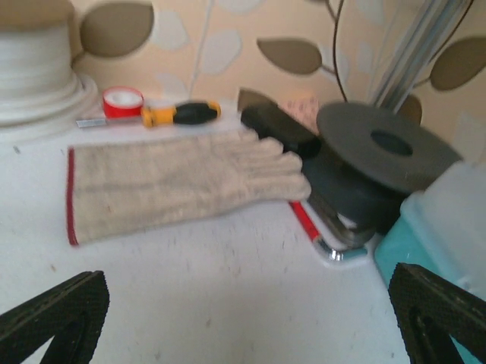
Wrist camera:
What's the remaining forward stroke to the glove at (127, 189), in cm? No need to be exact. Roughly 18cm.
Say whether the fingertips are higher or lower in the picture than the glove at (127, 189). Lower.
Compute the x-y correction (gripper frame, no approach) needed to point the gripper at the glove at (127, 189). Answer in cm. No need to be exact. 11cm to the left, 6cm down.
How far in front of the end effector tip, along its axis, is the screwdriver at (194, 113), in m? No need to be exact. Roughly 0.32m.
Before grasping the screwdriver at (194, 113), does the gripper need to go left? Yes.
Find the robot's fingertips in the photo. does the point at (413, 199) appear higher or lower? Higher.
